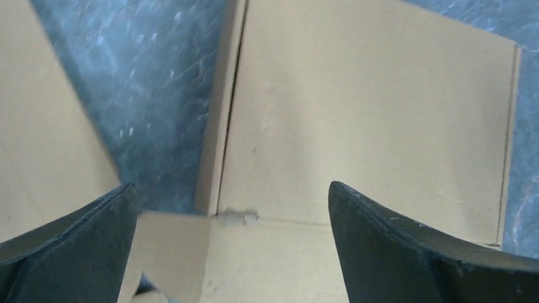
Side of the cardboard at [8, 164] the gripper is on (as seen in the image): right
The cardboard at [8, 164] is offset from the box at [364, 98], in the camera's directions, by 0.246 m left, 0.048 m down and 0.030 m back.
